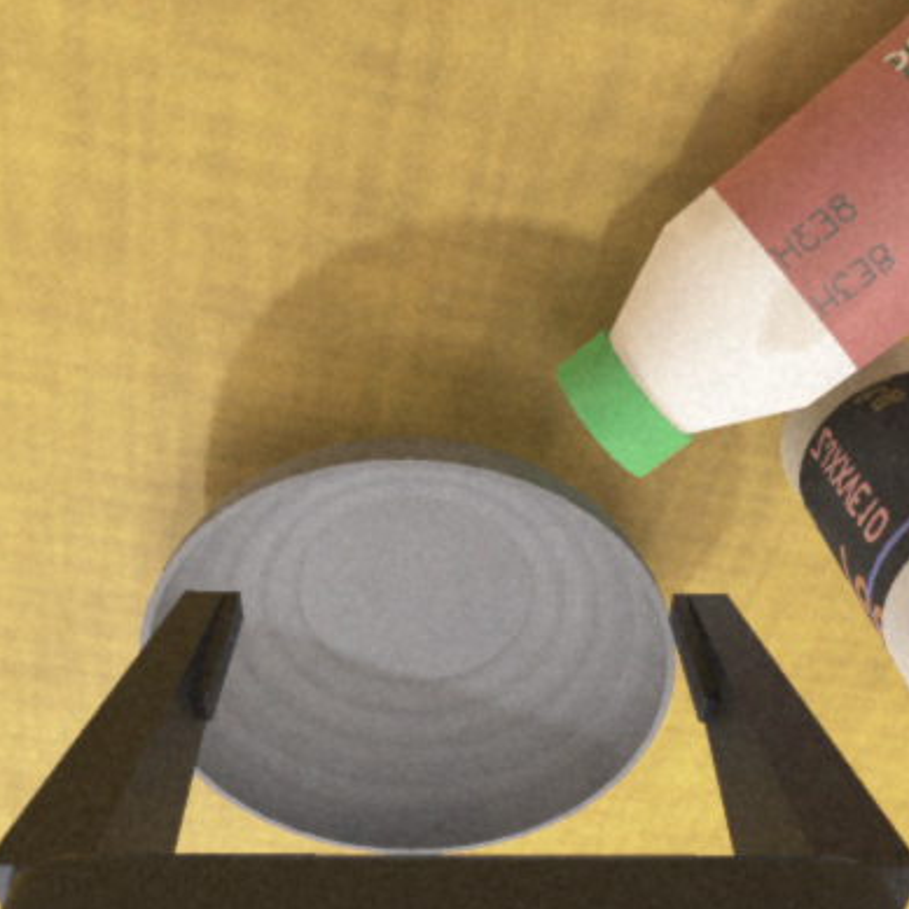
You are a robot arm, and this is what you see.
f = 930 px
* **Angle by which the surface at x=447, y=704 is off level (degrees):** 25°
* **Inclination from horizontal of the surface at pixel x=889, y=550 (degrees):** 90°
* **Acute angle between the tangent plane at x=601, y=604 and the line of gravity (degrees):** 53°
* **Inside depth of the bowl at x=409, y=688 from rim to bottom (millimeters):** 35 millimetres
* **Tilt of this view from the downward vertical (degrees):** 30°
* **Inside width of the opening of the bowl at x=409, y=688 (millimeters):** 124 millimetres
